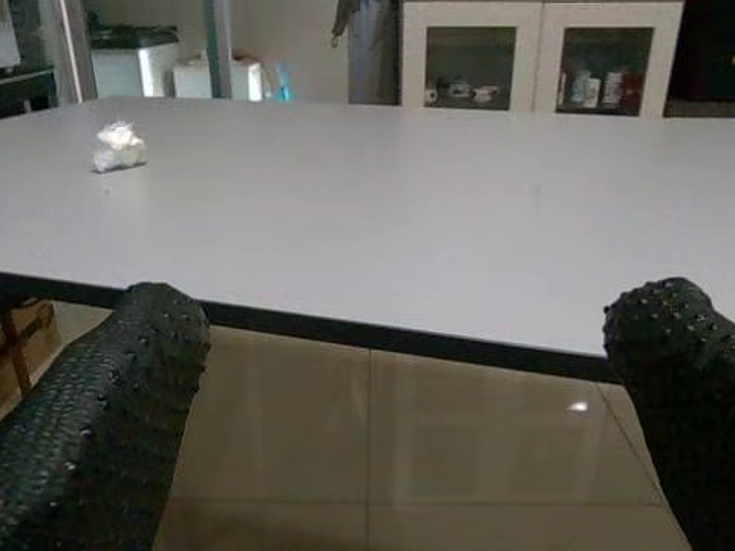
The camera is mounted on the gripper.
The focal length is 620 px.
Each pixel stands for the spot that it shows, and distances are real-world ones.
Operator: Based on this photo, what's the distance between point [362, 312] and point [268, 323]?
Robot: 5.1 cm
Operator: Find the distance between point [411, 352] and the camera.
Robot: 31.6 cm
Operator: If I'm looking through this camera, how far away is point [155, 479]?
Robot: 8.1 cm
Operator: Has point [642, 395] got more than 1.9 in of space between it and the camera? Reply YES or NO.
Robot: YES
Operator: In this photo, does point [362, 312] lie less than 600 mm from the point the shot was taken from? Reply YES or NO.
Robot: YES
